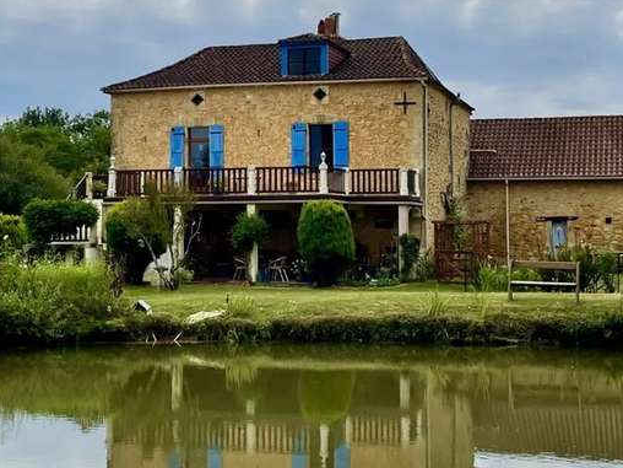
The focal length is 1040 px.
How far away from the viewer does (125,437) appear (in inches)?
423

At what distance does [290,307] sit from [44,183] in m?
30.6

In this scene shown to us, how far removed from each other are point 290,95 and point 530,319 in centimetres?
1108

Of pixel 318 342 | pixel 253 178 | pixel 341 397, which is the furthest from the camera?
pixel 253 178

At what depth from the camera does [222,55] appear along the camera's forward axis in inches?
1117

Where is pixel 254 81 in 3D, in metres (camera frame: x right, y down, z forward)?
(-1.46, -3.89, 26.44)

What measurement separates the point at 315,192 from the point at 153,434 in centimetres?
1391

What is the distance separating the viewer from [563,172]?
89.1 feet

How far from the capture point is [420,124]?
2530 centimetres

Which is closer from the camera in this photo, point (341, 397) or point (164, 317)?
point (341, 397)

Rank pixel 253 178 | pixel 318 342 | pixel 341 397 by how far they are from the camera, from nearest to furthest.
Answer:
pixel 341 397
pixel 318 342
pixel 253 178

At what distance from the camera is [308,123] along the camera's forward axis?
85.7 feet

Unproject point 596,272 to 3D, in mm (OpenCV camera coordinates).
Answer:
(5564, 737, 20263)

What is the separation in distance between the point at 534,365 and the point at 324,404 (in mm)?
4374

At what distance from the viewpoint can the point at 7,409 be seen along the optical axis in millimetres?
12490

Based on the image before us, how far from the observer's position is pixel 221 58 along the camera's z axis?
1111 inches

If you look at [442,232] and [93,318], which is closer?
[93,318]

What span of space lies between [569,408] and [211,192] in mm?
14233

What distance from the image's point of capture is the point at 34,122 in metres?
66.0

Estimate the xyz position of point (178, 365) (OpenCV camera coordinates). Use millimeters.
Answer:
(-2016, 1984, 15838)

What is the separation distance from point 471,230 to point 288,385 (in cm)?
1323

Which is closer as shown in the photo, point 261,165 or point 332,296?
point 332,296

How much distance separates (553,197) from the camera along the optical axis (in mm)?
27164
